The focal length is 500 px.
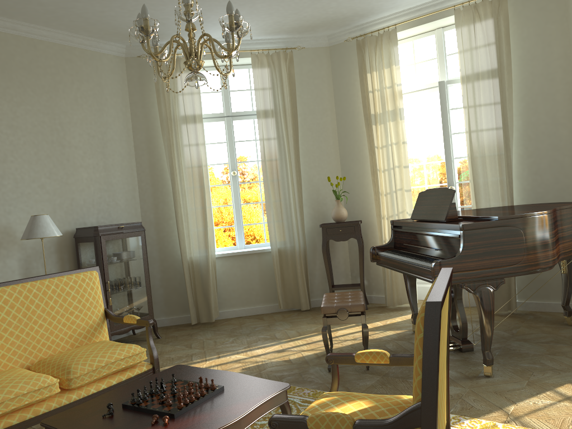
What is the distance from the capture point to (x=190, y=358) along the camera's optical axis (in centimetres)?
489

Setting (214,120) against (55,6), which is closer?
(55,6)

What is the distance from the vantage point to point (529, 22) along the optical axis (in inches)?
206

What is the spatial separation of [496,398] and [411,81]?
4.26 m

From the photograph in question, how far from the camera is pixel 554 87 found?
5.15 metres

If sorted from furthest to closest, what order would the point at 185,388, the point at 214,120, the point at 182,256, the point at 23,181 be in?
the point at 214,120
the point at 182,256
the point at 23,181
the point at 185,388

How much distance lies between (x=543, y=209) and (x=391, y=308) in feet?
8.55

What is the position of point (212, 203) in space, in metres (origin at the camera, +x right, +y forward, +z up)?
(-1.01, 6.82, 0.15)

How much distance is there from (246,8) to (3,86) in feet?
8.78

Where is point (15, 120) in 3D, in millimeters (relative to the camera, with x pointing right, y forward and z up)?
(-2840, 5198, 982)

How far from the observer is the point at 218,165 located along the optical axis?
6.83 meters

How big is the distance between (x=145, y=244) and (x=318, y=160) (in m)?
2.52

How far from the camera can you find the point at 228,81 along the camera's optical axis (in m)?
6.82

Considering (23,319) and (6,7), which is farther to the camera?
(6,7)

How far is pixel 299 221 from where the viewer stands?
651 cm

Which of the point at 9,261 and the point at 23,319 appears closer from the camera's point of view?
the point at 23,319

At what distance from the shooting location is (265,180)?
6.42 meters

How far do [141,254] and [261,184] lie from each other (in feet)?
6.56

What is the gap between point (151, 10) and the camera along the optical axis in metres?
5.25

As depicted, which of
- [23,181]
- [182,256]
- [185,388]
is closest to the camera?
[185,388]

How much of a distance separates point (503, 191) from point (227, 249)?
3.56m

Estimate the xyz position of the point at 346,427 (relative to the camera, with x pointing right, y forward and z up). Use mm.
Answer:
(195, 1593, -683)

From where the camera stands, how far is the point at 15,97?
17.1 ft
